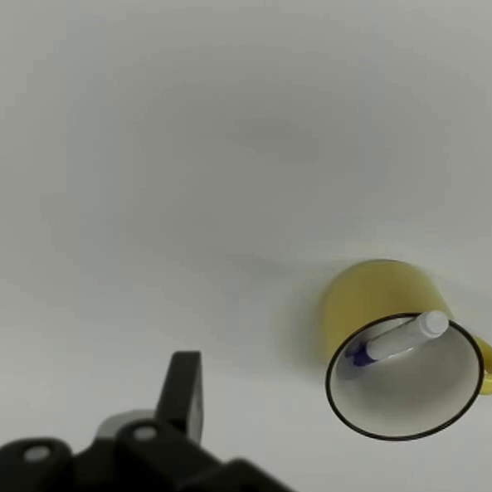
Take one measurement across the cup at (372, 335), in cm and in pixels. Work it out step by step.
Real size ~ 12.1 cm
Edges: (328, 286), (452, 423)
Size in pixels = sqrt((452 - 328)**2 + (423 - 286)**2) = 185 px
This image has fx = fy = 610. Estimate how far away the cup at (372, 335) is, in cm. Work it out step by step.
Distance = focal length * real size / size in pixels = 610 * 12.1 / 185 = 39.9 cm
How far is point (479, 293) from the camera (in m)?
0.44
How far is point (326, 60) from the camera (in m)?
0.36
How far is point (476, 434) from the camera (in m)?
0.51
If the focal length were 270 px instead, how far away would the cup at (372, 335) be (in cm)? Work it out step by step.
Distance = focal length * real size / size in pixels = 270 * 12.1 / 185 = 17.7 cm
